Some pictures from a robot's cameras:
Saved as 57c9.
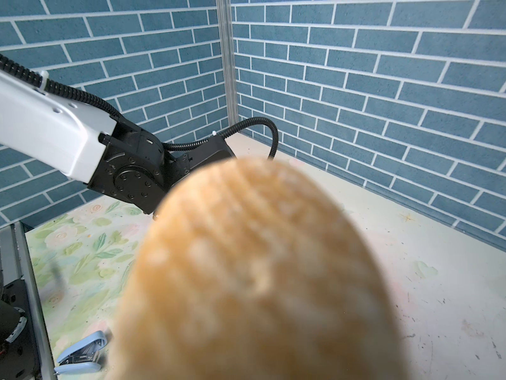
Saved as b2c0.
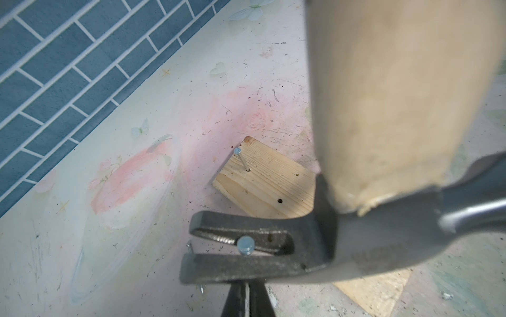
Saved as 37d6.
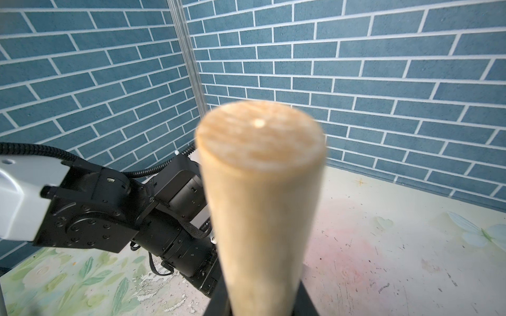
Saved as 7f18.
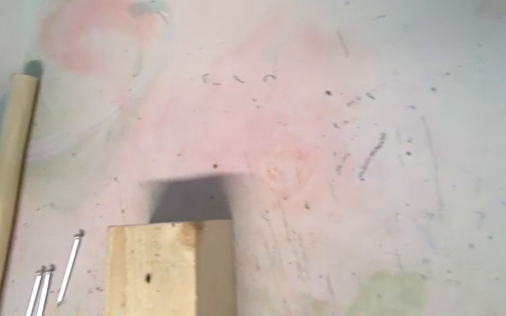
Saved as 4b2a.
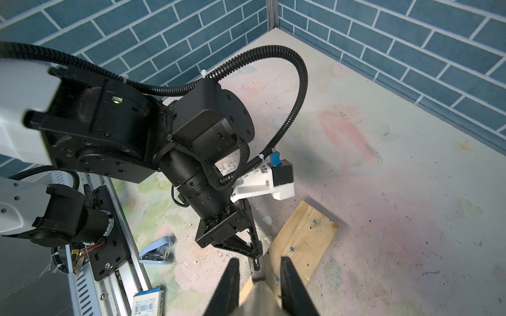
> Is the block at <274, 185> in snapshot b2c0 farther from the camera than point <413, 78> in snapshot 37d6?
No
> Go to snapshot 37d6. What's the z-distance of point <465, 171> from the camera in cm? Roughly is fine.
43 centimeters
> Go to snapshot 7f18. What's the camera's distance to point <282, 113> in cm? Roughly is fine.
30 centimeters
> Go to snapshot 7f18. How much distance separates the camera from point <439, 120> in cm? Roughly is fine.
24 centimeters
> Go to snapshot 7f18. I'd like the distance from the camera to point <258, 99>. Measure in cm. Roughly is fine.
31 centimeters
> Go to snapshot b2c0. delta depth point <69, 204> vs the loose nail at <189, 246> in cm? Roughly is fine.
8 centimeters
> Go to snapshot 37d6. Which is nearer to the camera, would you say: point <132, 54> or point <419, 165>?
Point <419, 165>
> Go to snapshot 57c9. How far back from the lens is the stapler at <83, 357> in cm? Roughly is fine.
30 centimeters
